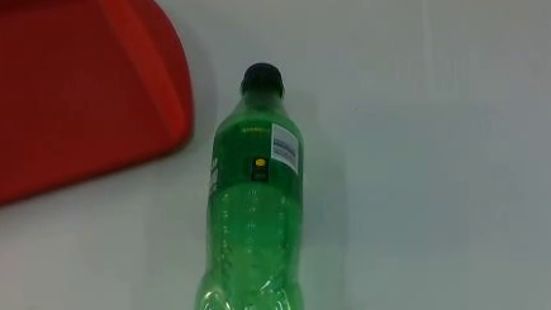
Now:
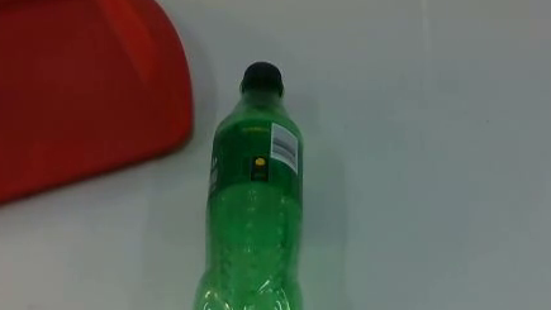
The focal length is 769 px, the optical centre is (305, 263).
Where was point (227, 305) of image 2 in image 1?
[228, 305]
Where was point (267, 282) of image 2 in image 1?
[268, 283]
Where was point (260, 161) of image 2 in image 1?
[260, 161]
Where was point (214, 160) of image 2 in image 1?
[215, 160]
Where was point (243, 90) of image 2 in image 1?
[244, 91]
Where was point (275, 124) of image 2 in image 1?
[275, 125]
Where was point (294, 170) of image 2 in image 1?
[294, 170]
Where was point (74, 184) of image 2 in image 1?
[75, 185]
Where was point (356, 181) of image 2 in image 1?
[356, 181]
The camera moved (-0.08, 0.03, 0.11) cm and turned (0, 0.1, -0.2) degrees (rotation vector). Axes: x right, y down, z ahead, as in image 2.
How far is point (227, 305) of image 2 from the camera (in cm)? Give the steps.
Match in image 1: (228, 305)
Lens distortion: small
Without the rotation = (228, 305) rotated by (0, -0.1, 0.2) degrees = (226, 305)
Shift in x = 226 - 227 = -1 px, too small to triangulate
Depth by eye ≈ 42.5 cm
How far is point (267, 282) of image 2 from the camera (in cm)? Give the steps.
Match in image 1: (268, 283)
Lens distortion: small
Without the rotation = (268, 283) rotated by (0, -0.1, 0.2) degrees = (267, 283)
Shift in y = 283 - 282 = 1 px, too small to triangulate
Depth by eye ≈ 43.1 cm
